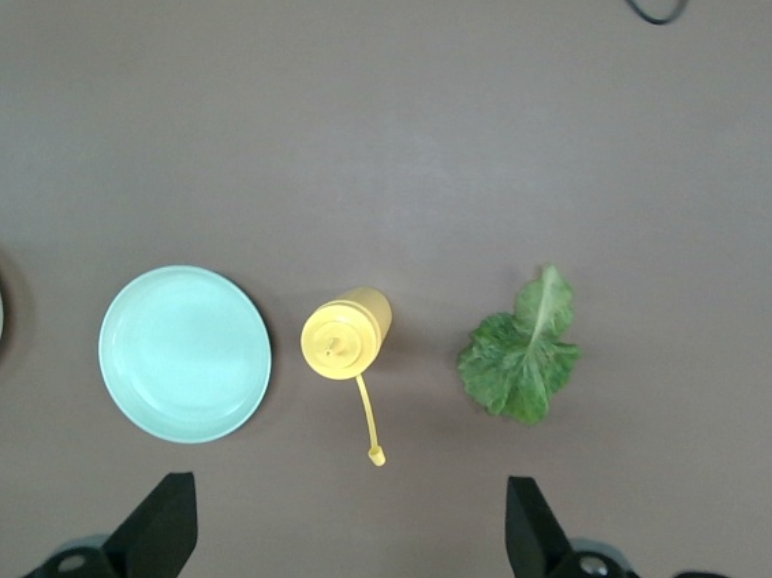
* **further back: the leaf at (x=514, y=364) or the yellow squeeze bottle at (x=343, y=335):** the leaf
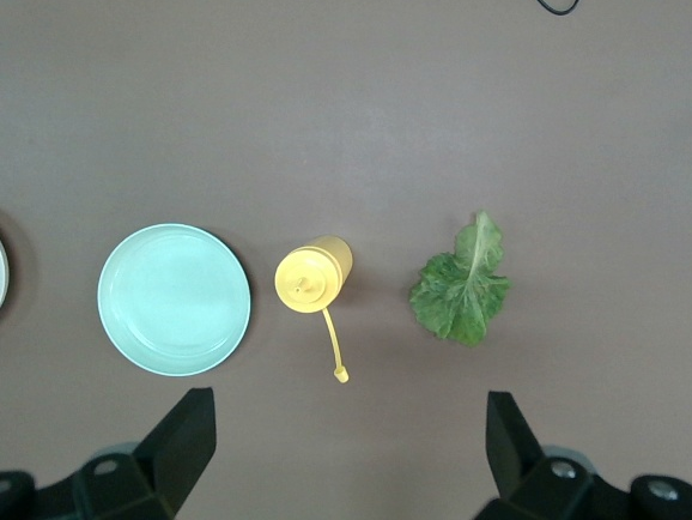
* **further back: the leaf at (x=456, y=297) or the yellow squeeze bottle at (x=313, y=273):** the leaf
